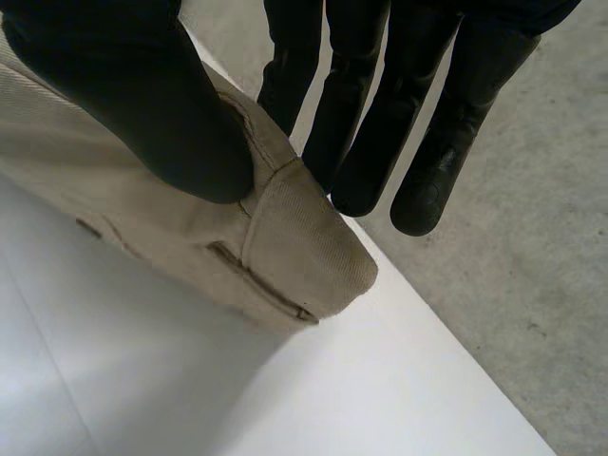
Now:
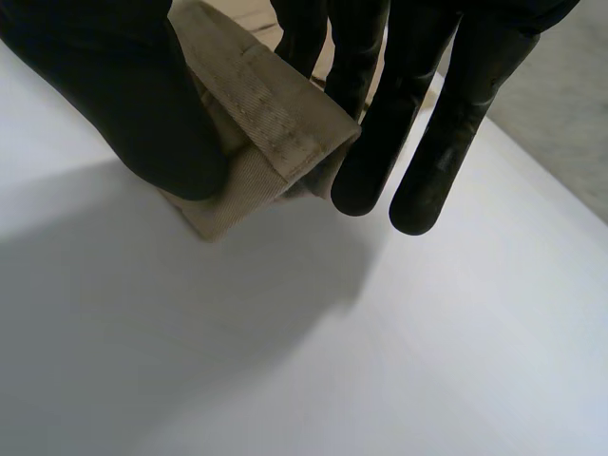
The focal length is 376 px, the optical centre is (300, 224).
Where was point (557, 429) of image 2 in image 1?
out of view
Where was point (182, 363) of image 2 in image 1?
out of view
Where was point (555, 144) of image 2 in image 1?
[489, 346]
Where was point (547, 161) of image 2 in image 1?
[483, 360]
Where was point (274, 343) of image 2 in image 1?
out of view
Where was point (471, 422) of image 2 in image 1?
out of view
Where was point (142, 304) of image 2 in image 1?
out of view
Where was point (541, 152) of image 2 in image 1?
[477, 350]
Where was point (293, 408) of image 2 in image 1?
out of view
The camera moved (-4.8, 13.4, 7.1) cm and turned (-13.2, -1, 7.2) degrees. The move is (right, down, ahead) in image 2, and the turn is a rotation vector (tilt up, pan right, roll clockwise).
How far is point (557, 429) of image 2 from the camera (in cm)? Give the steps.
Match in image 1: out of view, so can't triangulate
Depth by eye: about 29.7 cm
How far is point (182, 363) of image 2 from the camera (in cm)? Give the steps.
Match in image 1: out of view, so can't triangulate
Depth by eye: about 20.9 cm
